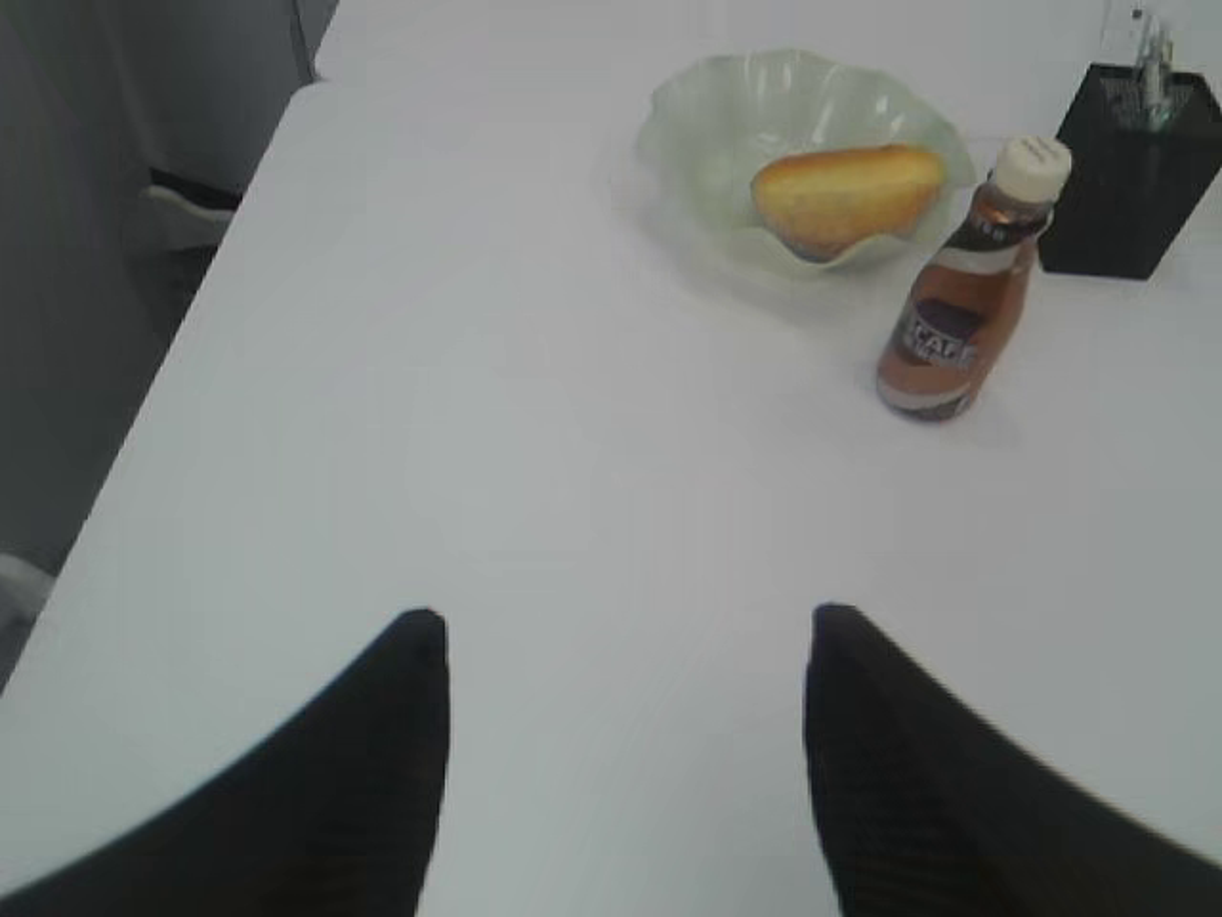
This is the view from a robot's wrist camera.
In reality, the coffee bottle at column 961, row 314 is 0.049 meters wide.
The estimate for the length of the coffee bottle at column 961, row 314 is 0.164 meters.
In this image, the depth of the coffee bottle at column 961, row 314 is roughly 0.479 meters.
